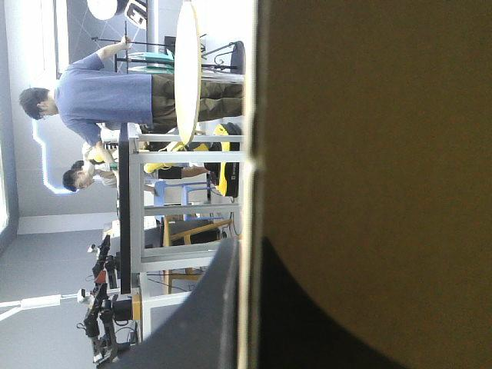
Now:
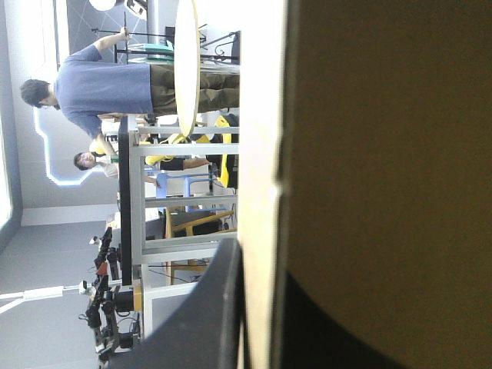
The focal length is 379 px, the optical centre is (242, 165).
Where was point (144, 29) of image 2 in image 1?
[144, 38]
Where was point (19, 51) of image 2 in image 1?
[19, 59]
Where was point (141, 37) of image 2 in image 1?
[141, 46]
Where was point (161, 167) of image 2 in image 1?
[159, 176]
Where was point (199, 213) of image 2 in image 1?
[197, 221]
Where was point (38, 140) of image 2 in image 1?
[36, 147]
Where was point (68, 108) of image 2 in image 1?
[67, 116]
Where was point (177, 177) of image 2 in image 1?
[175, 186]
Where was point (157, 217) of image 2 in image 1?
[155, 225]
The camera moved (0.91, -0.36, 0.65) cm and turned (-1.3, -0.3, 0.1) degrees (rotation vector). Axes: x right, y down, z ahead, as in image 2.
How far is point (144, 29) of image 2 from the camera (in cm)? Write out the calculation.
Same point in image 1: (144, 38)
Lens distortion: small
Without the rotation = (144, 38) rotated by (1.3, 0.3, -0.1) degrees = (145, 29)
Parallax in x = 145 - 144 = 1 px, too small to triangulate
Depth ≈ 552.7 cm
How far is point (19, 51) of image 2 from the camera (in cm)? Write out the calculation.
Same point in image 1: (19, 59)
Lens distortion: small
Without the rotation = (19, 59) rotated by (1.3, 0.3, -0.1) degrees = (20, 50)
Parallax in x = 20 - 19 = 1 px, too small to triangulate
Depth ≈ 515.5 cm
